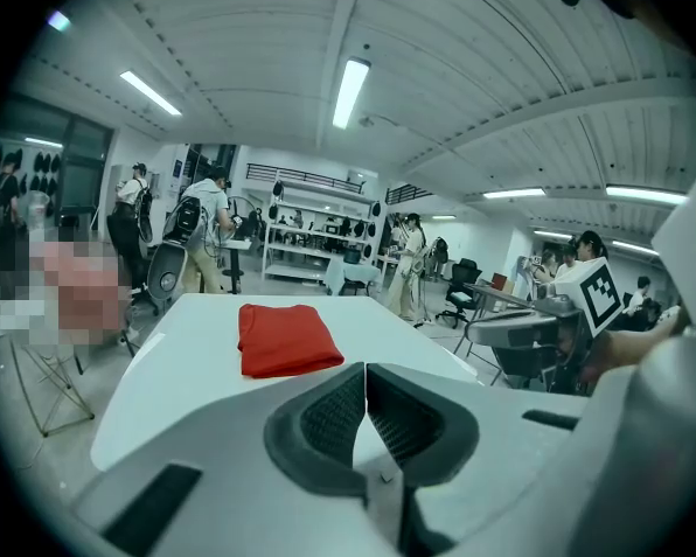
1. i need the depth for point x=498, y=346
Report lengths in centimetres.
14.9 cm
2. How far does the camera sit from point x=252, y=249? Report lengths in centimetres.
467.4 cm
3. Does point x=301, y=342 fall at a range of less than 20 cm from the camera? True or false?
False
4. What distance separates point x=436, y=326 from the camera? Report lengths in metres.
2.497 m
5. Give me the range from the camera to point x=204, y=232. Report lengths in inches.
51.0 in
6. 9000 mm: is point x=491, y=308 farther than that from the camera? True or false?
False
